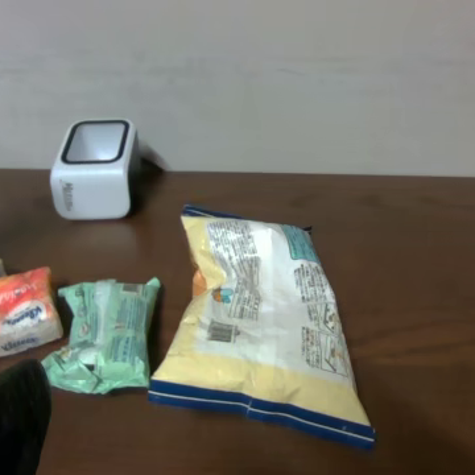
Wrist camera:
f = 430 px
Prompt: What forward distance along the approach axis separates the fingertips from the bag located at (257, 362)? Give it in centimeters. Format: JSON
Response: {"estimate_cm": 12.1}

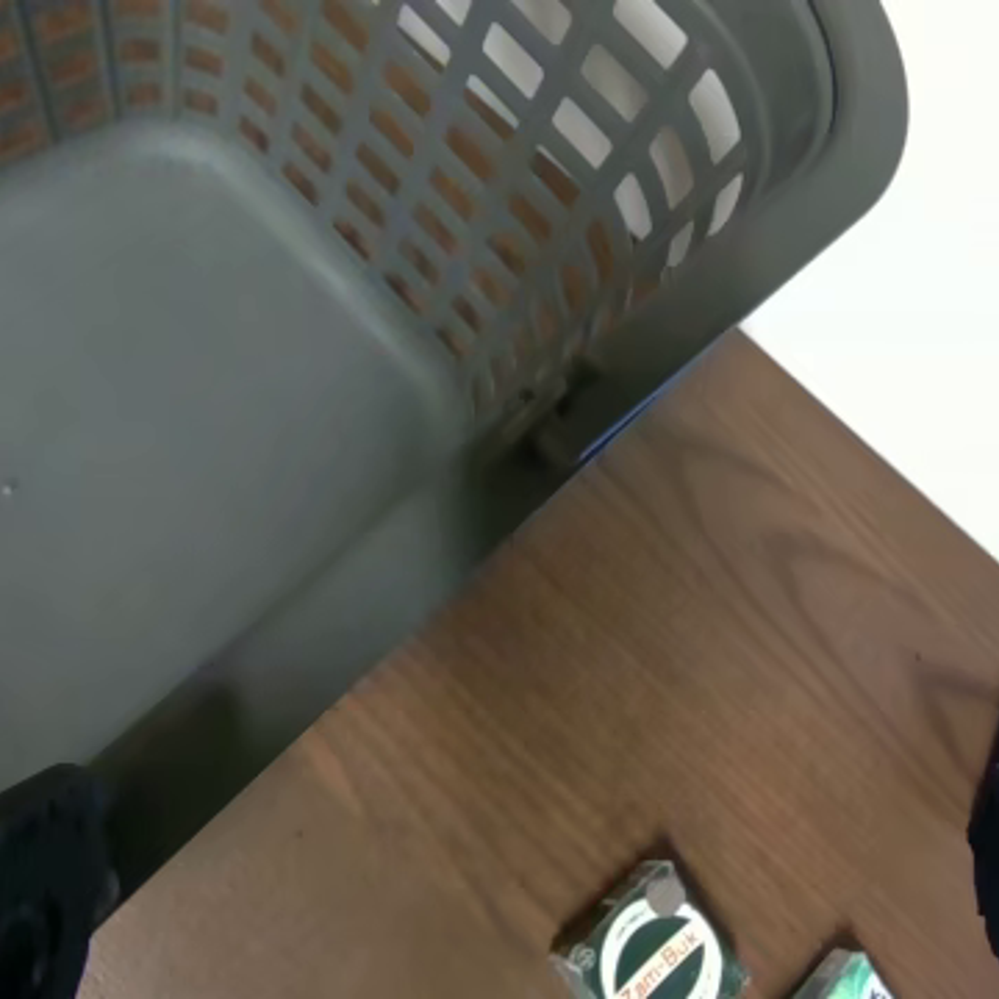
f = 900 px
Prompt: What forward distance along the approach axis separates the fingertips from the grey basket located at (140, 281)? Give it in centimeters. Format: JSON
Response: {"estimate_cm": 31.9}

